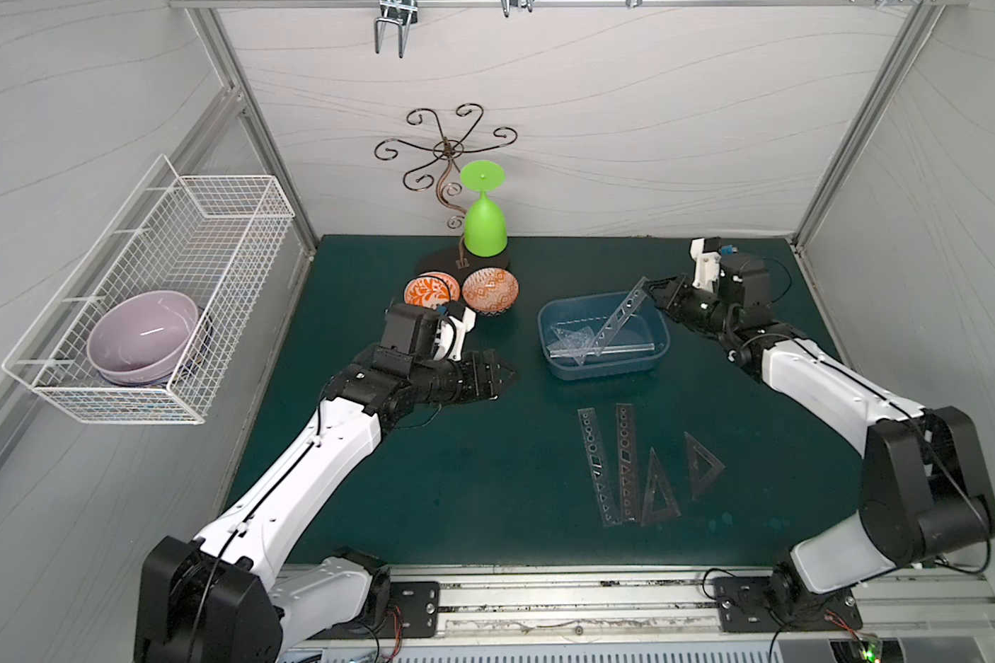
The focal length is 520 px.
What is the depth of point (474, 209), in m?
0.919
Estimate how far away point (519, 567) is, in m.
0.818
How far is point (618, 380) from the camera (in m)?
1.005
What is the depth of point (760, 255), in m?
1.223
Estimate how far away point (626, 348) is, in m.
1.035
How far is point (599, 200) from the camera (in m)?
1.201
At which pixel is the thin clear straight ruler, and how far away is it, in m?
(579, 350), 1.024 m
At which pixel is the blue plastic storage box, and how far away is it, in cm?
(604, 334), 91.0 cm
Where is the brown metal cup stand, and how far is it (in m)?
(457, 259), 1.155 m
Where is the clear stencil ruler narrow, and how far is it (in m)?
(626, 488), 0.868 m
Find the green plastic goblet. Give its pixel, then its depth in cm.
(485, 226), 93.1 cm
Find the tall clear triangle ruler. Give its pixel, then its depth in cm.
(662, 505), 85.0 cm
